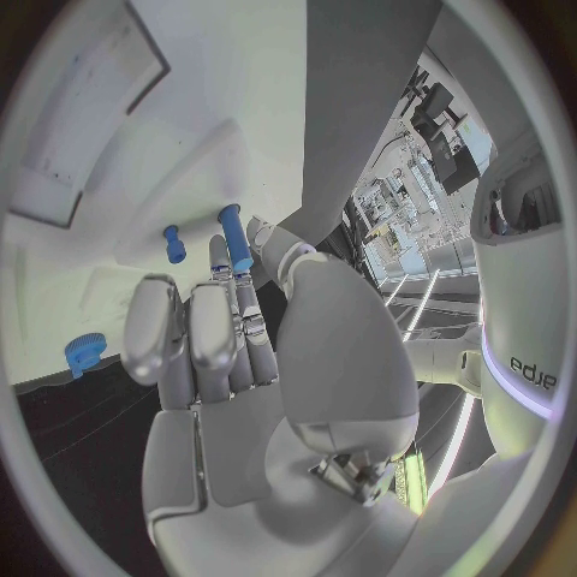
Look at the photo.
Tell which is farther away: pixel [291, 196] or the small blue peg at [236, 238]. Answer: Pixel [291, 196]
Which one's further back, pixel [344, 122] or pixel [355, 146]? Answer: Pixel [355, 146]
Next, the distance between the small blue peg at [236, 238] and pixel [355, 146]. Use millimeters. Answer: 183 millimeters
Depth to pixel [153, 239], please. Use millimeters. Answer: 95 millimeters
